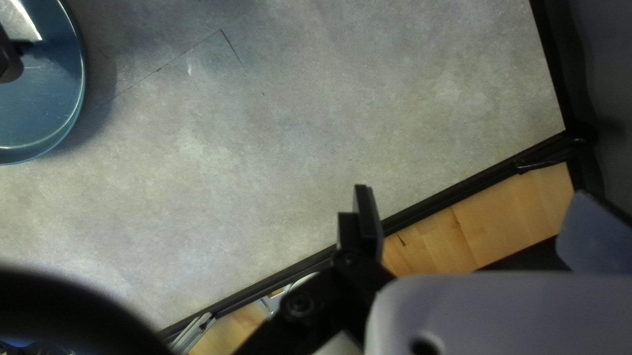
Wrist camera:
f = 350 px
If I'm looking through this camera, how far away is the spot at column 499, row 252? Roughly 50.2 cm.
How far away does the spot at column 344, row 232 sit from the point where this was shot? Approximately 12.4 cm.
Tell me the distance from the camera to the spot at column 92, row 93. Its depth is about 39.2 cm.
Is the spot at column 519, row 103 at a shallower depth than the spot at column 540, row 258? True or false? True
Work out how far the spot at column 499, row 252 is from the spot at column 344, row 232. approx 46.7 cm
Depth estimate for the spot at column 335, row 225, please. 46.8 cm or so.
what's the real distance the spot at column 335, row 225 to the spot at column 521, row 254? roughly 27.3 cm
